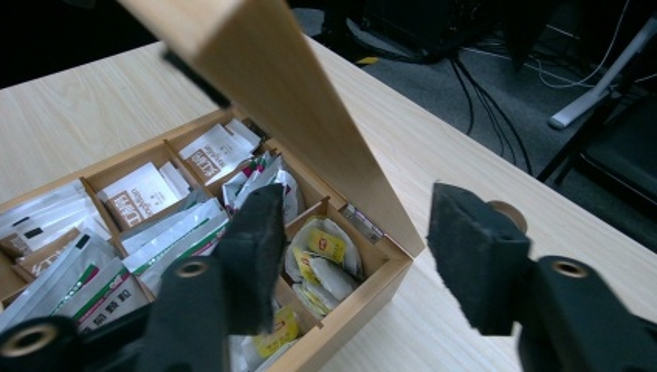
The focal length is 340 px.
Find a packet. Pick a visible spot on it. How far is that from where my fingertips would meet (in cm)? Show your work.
Where the fingertips would meet: pixel (354, 205), depth ~ 11.2 cm
Packet: pixel (87, 254), depth ~ 21.5 cm
Ahead = object depth - fingertip depth = 21.5 - 11.2 = 10.3 cm
Right of the fingertips ~ -16.3 cm
Down from the fingertips ~ 3.8 cm
Distance = sqrt(ahead**2 + right**2 + down**2) = sqrt(10.3**2 + (-16.3)**2 + 3.8**2) = 19.7 cm
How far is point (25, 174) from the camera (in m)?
0.356
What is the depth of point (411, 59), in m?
1.709
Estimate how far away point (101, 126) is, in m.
0.409
